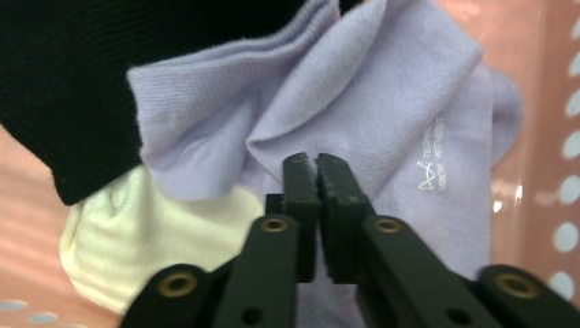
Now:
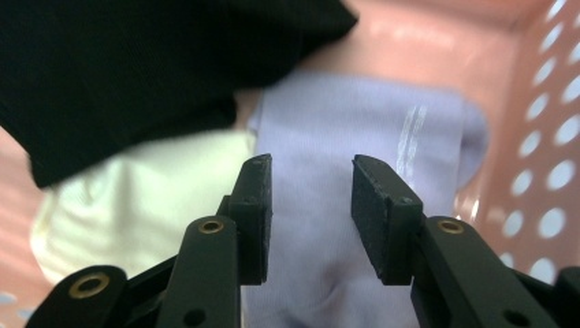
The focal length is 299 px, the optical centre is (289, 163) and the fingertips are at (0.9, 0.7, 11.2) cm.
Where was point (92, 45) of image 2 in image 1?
[106, 59]
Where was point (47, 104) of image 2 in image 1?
[66, 120]
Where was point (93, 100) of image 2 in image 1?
[111, 112]
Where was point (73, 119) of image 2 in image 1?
[92, 132]
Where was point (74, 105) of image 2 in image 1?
[93, 119]
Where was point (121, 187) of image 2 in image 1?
[144, 197]
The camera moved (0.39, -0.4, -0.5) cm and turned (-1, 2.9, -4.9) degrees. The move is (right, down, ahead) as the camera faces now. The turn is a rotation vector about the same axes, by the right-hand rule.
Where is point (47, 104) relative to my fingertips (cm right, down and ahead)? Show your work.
Same point in image 1: (66, 120)
Lens distortion: small
Corrected for the turn = (66, 120) rotated by (1, -2.9, 4.9) degrees = (46, 92)
Disparity in y = 92 - 104 = -12 px
Pixels from centre = 92 - 163 = -71 px
Depth = (focal length * move down - pixels from centre * move ahead) / disparity = (299 * (-0.4) - (-71) * (-0.5)) / (-12) = (-119.6 - 35.5) / (-12) = -155.1 / (-12) = 12.9 cm
Right of the camera ≈ -10.6 cm
Down from the camera ≈ -2.6 cm
Offset = (right, down, depth) - fingertips = (-10.6, -2.6, 12.9) - (0.9, 0.7, 11.2) = (-11.5, -3.3, 1.7) cm
Would the fingertips close on that exact spot? no
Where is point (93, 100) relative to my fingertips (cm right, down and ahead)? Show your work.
Same point in image 1: (111, 112)
Lens distortion: small, but the shift is too small to rely on once the turn is undone
Depth ≈ 13.2 cm
Right of the camera = (x - centre x) * depth / focal length = (93 - 289) * 13.2 / 299 = -8.7 cm
Down from the camera = (y - centre y) * depth / focal length = (100 - 163) * 13.2 / 299 = -2.8 cm
Offset = (right, down, depth) - fingertips = (-8.7, -2.8, 13.2) - (0.9, 0.7, 11.2) = (-9.6, -3.5, 2.0) cm
Would the fingertips close on that exact spot? no
